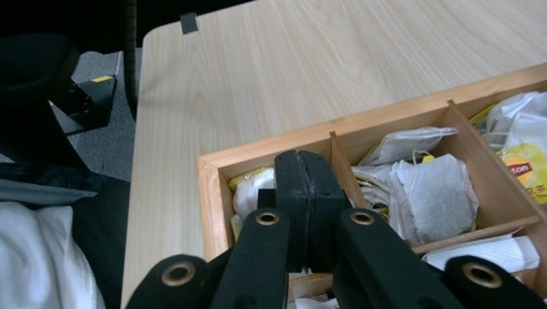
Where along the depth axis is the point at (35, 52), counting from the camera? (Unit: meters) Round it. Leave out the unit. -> 0.27
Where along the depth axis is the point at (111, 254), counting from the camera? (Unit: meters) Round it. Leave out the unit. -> 0.26
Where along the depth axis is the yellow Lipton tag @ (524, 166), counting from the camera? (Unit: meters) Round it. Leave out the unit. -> 0.14
